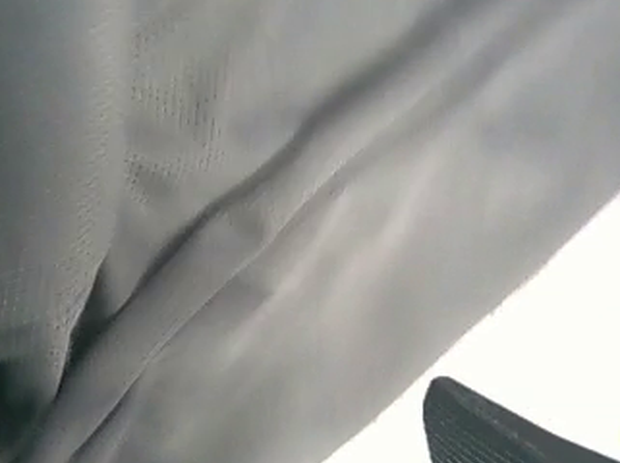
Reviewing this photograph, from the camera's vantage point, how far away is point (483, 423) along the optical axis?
120 mm

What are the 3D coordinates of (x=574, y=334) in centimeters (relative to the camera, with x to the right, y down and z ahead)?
(8.9, 3.6, 26.9)

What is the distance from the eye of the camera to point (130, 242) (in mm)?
140

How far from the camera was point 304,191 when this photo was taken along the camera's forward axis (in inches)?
6.27

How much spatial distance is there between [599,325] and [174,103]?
7.73 inches

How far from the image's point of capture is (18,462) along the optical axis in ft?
0.45

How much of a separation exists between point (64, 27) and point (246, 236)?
56 mm

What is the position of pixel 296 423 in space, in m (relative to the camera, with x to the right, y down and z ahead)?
(-0.003, 0.048, 0.188)

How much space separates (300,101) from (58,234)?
56mm

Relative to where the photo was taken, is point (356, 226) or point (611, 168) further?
point (611, 168)

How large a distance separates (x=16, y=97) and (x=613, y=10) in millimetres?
157

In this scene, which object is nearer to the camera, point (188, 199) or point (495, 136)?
point (188, 199)

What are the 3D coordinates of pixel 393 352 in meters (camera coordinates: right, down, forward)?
(0.022, 0.032, 0.204)

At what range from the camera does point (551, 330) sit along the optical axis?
25.9 centimetres

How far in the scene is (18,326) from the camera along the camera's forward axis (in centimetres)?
12.7

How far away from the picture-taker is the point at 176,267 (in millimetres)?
147

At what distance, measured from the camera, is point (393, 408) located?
0.22 metres

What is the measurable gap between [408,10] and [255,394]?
9.0cm

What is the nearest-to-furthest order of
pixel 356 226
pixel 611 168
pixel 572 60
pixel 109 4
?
pixel 109 4 → pixel 356 226 → pixel 572 60 → pixel 611 168

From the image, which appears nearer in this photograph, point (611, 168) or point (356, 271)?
point (356, 271)

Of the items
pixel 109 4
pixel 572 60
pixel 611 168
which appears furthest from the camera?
pixel 611 168

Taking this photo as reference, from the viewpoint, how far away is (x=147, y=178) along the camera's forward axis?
136 mm

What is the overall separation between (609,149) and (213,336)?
135 millimetres
